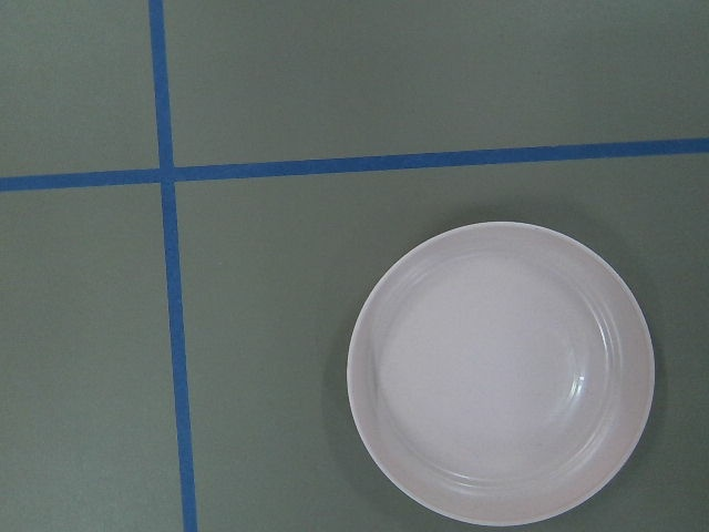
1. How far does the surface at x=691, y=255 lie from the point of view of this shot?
Approximately 356 mm
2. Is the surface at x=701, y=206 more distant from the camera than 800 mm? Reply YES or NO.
NO
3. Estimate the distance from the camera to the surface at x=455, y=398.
Approximately 361 mm
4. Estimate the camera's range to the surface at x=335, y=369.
Approximately 368 mm
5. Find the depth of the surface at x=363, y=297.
Approximately 365 mm
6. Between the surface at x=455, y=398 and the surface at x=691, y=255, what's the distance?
Approximately 192 mm
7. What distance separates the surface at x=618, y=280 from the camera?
Approximately 334 mm
